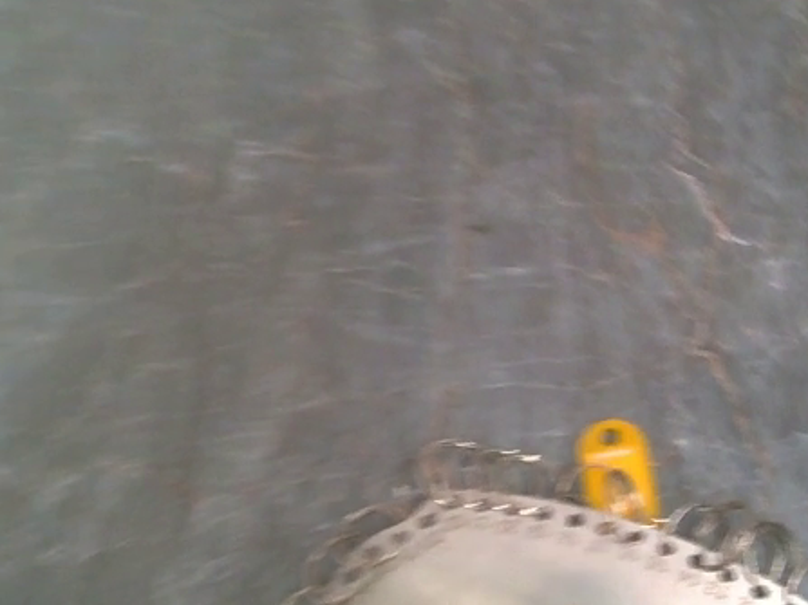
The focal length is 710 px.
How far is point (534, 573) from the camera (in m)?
0.223
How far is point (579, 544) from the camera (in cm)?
22.5
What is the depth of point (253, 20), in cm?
31.6
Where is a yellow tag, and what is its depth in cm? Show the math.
Location: (611, 450)
Edge pixels: (609, 419), (622, 514)
Size in the image = sqrt((622 - 609)^2 + (514 - 419)^2) = 96 px
Real size ≈ 3.2 cm
Depth = focal length * real size / size in the image = 710 * 3.2 / 96 = 23.7 cm
